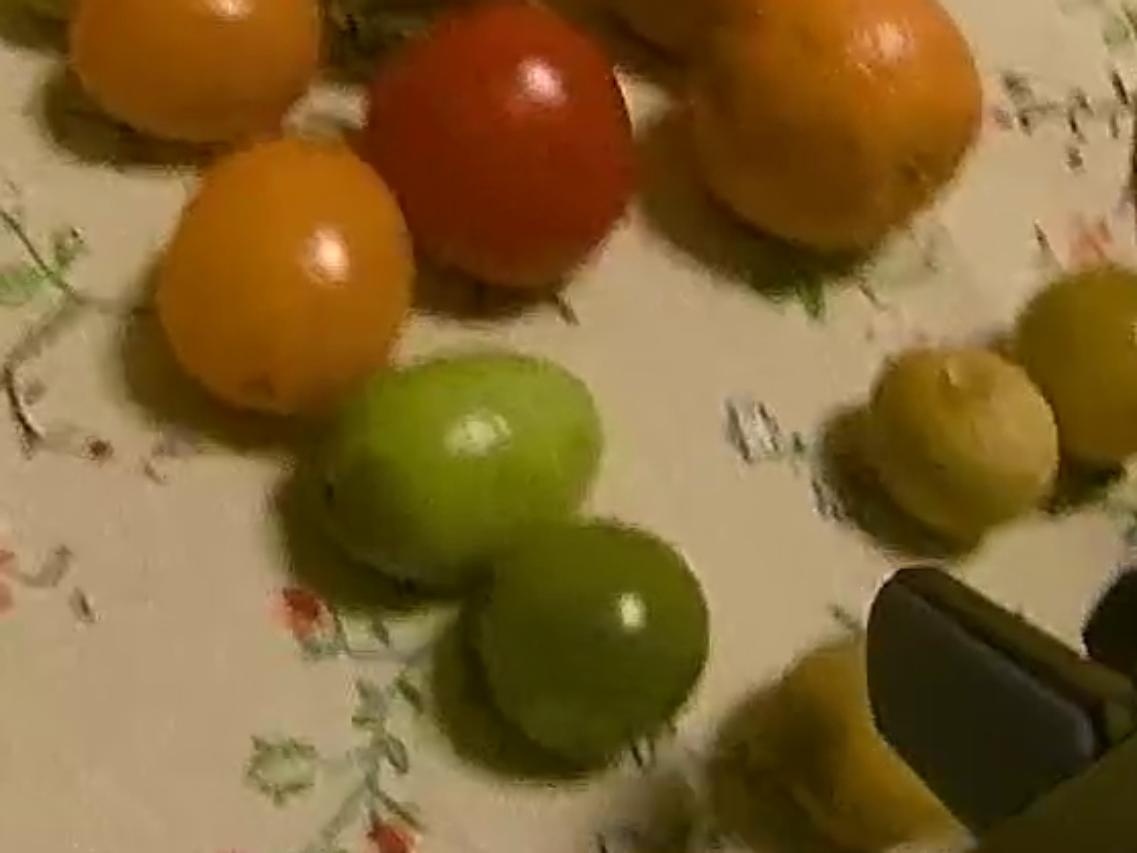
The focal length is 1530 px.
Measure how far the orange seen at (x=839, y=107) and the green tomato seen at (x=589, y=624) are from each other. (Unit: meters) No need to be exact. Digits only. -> 0.08
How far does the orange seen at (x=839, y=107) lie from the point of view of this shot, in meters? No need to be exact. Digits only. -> 0.20
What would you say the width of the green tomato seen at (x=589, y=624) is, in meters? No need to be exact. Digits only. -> 0.03
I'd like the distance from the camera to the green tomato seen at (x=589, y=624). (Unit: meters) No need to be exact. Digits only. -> 0.16
